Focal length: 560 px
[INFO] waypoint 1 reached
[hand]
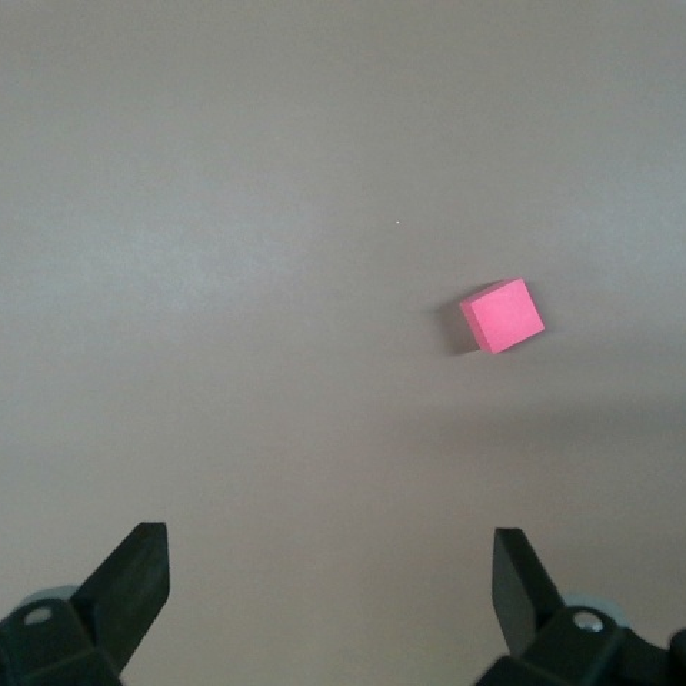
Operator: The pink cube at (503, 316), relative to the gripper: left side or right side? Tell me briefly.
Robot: From what I can see, right.
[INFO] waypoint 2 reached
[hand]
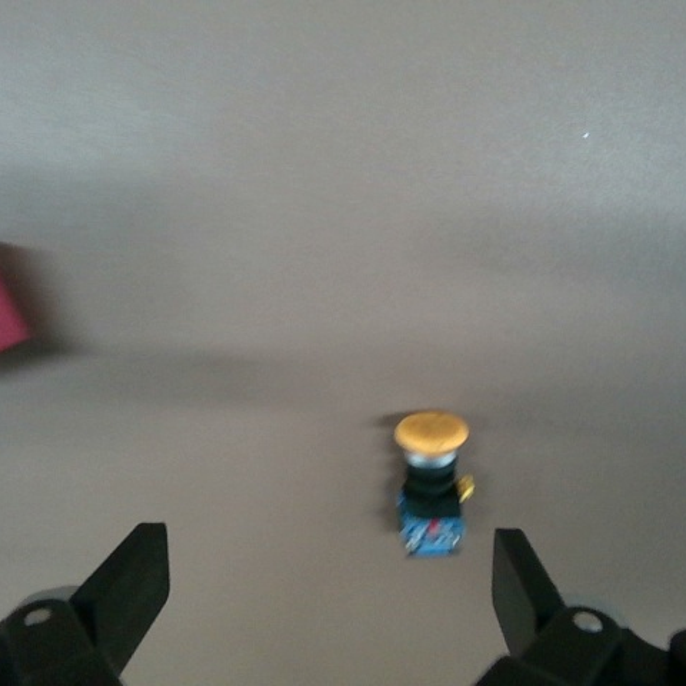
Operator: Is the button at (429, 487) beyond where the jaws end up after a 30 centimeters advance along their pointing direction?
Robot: No
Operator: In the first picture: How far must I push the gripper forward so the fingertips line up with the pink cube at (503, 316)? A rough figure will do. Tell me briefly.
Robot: Around 41 centimeters to go.
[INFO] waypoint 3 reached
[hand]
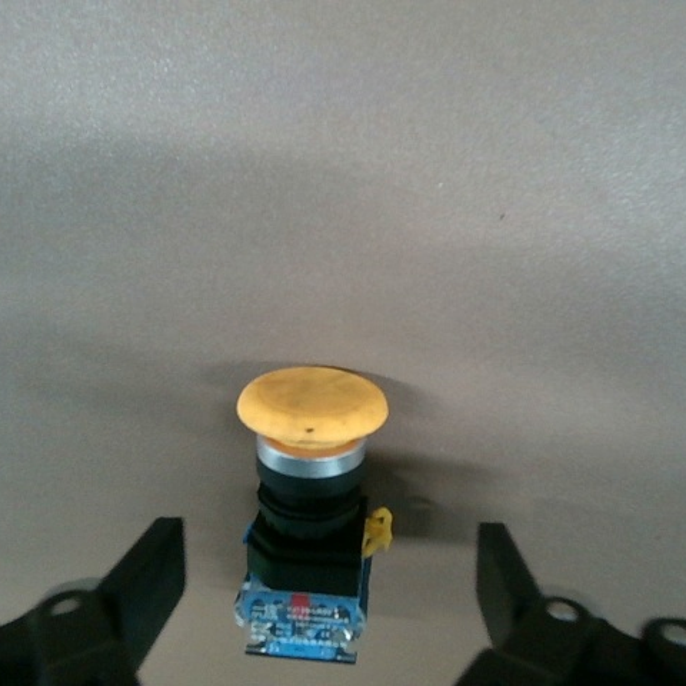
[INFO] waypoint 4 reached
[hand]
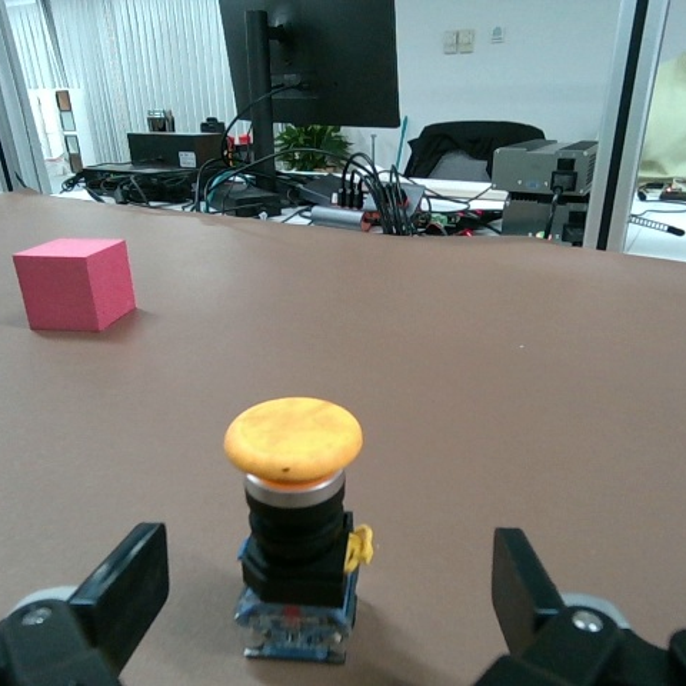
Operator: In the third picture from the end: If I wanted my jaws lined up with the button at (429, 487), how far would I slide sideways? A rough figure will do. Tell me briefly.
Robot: Around 5 centimeters to the right.
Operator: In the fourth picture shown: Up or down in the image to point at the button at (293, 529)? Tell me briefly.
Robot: It's up.
